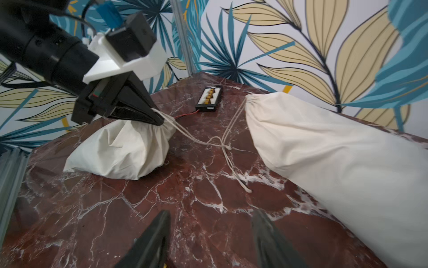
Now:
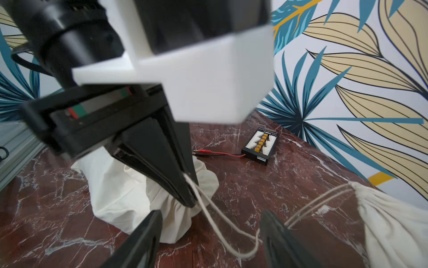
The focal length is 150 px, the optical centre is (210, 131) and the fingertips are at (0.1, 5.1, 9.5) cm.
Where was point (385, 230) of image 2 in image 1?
[252, 110]
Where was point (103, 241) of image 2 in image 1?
[115, 197]
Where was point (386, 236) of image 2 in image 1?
[252, 112]
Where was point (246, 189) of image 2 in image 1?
[203, 131]
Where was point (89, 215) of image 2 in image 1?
[97, 190]
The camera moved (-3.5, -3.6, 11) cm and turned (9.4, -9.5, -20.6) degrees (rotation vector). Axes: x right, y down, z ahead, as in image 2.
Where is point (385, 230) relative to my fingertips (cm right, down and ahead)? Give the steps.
In image 1: (252, 110)
Lens distortion: small
Corrected for the turn = (252, 110) rotated by (-9.4, 9.5, 20.6) degrees = (280, 155)
Parallax in x = 280 - 385 = -105 px
Pixels from centre = 280 - 210 = 70 px
Depth = (focal length · move right - pixels from centre · move ahead) / parallax = (150 · (-3.5) - 70 · 11) / (-105) = (-525 - 770) / (-105) = -1295 / (-105) = 12.3 cm
Right of the camera ≈ 14.4 cm
Down from the camera ≈ 7.5 cm
Offset = (right, down, depth) - fingertips = (14.4, 7.5, 12.3) - (0.1, 5.1, 9.5) = (14.3, 2.4, 2.8) cm
Is that point where the fingertips would close? no
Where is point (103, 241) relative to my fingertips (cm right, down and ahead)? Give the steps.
In image 1: (115, 197)
Lens distortion: small
Corrected for the turn = (115, 197) rotated by (-9.4, 9.5, 20.6) degrees = (121, 186)
Parallax in y = 186 - 241 = -55 px
Pixels from centre = 186 - 131 = 55 px
Depth = (focal length · move down - pixels from centre · move ahead) / parallax = (150 · (-3.6) - 55 · 11) / (-55) = (-540 - 605) / (-55) = -1145 / (-55) = 20.8 cm
Right of the camera ≈ -14.9 cm
Down from the camera ≈ 14.2 cm
Offset = (right, down, depth) - fingertips = (-14.9, 14.2, 20.8) - (0.1, 5.1, 9.5) = (-15.0, 9.1, 11.3) cm
Is that point where the fingertips would close? no
